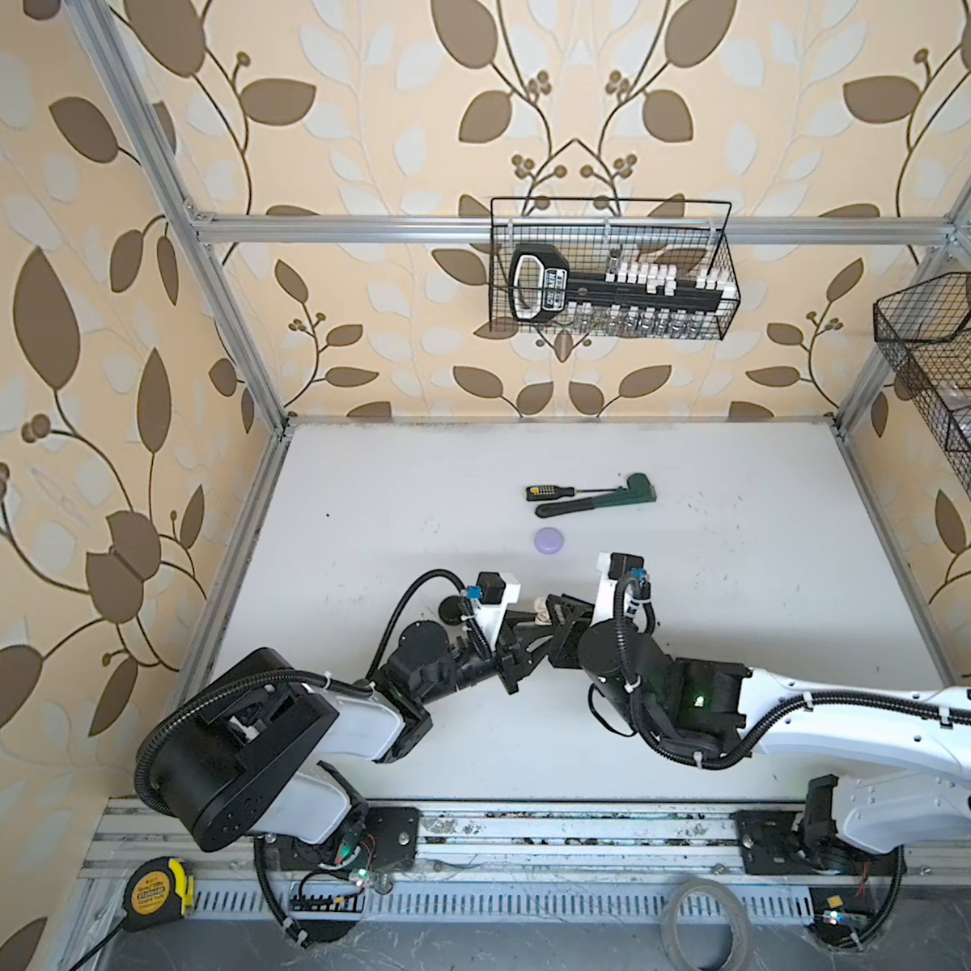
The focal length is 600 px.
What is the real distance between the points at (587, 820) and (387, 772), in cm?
29.2
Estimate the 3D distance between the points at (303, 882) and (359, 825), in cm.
15.2
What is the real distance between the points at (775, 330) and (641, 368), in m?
0.250
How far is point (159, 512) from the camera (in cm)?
88.4
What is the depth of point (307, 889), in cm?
74.6
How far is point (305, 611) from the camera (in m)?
0.961
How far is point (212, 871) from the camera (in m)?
0.749
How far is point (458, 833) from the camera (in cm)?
76.2
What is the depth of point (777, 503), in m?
1.097
